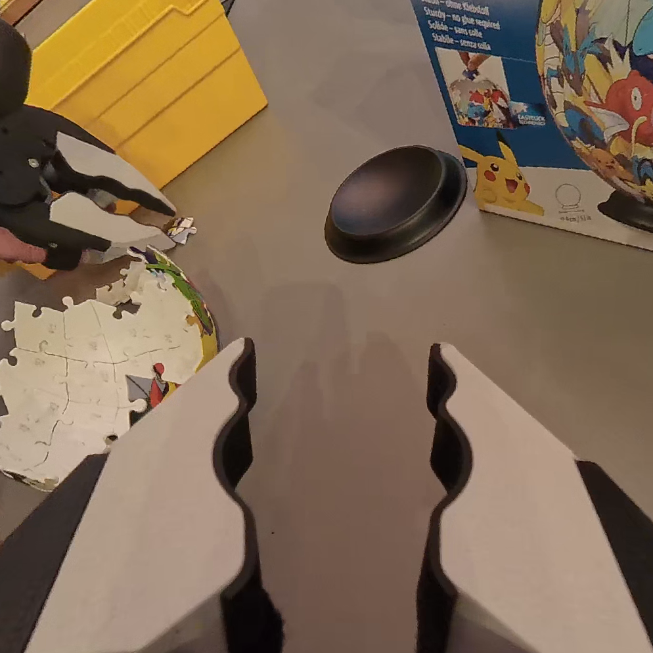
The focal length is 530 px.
the surface at [318, 378] depth from viewpoint	283 mm
the surface at [318, 378]–the half-built ball at pixel [91, 380] distance	138 mm
the surface at [200, 282] distance from lens	391 mm
camera distance difference the half-built ball at pixel [91, 380] vs the surface at [115, 510]	235 mm
measured depth of the surface at [592, 238]	255 mm
the surface at [535, 580] to the surface at [115, 510] dist	62 mm
